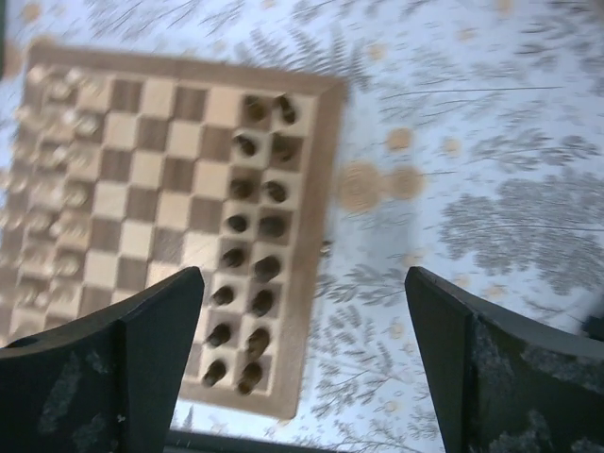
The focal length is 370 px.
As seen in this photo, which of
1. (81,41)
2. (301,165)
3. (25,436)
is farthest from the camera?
(81,41)

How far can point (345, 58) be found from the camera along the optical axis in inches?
12.93

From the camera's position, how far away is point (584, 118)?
1.014 feet

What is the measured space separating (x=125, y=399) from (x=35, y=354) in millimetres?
31

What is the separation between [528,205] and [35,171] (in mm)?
435

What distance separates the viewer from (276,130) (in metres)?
0.31

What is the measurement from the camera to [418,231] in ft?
1.05

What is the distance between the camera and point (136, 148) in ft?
1.04

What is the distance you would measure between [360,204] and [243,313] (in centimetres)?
13.8

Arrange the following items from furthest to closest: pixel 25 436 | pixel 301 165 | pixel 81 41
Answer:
pixel 81 41 → pixel 301 165 → pixel 25 436

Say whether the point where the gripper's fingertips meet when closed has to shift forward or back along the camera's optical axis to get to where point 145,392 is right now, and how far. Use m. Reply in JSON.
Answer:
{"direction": "back", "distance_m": 0.048}

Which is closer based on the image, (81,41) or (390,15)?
(390,15)

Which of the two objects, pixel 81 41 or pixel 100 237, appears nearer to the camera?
pixel 100 237

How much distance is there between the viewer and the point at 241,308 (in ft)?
1.02

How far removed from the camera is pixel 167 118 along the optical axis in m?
0.32

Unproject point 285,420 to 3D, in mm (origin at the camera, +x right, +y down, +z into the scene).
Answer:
(-18, 171, 330)

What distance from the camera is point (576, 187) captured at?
0.31 metres

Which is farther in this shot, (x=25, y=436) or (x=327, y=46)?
(x=327, y=46)

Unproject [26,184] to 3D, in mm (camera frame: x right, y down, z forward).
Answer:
(-251, -41, 329)

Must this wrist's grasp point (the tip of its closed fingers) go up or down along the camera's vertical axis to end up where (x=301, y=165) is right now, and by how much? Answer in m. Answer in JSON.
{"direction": "up", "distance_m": 0.073}

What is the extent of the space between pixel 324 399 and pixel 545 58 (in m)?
0.35

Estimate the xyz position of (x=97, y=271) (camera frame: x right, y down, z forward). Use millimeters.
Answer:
(-182, 36, 321)

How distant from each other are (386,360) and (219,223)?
187mm

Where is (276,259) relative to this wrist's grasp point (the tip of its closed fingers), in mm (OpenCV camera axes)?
(-23, 4, 158)

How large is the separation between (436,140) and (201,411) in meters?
0.32

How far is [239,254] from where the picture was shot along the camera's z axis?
0.31 m

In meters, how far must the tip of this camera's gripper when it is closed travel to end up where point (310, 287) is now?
0.16
